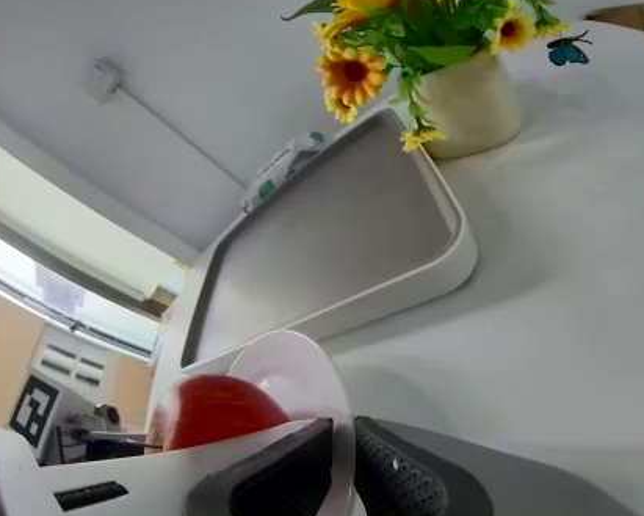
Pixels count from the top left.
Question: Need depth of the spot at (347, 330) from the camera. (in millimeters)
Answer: 167

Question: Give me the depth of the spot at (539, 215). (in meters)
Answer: 0.120

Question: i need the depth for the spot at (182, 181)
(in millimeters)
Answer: 615

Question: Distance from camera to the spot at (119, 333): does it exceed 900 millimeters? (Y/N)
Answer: Y

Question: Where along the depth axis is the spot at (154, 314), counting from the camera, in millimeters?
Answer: 1381

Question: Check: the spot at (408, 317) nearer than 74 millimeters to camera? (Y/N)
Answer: N

